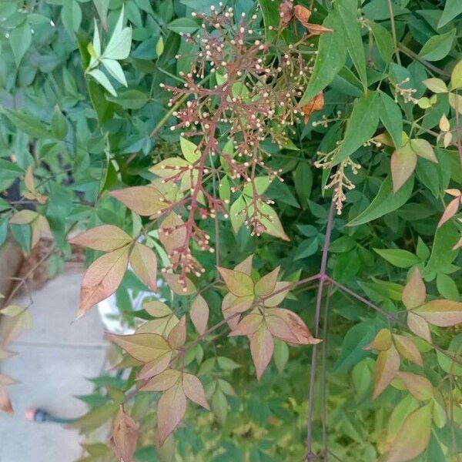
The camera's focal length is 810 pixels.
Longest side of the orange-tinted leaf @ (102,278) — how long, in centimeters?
6.1 cm

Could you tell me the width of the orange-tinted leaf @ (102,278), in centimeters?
2.5 cm

